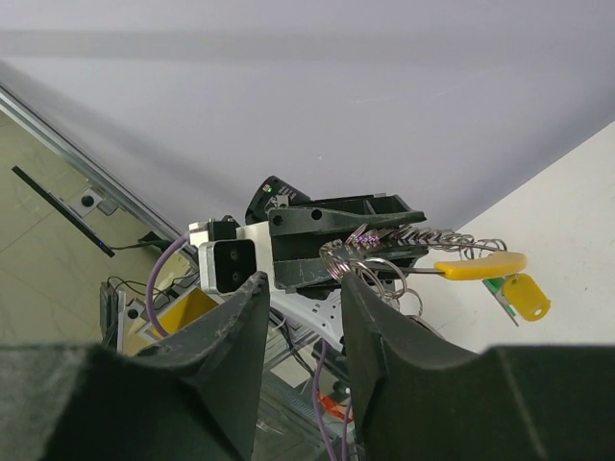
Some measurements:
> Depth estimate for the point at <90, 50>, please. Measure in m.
Approximately 0.661 m
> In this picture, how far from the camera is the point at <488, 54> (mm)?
Approximately 707 mm
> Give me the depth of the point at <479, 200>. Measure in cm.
Approximately 85.3 cm
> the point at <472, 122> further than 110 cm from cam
Nope
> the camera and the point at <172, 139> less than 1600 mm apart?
Yep
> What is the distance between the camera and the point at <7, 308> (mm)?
Approximately 2554 mm
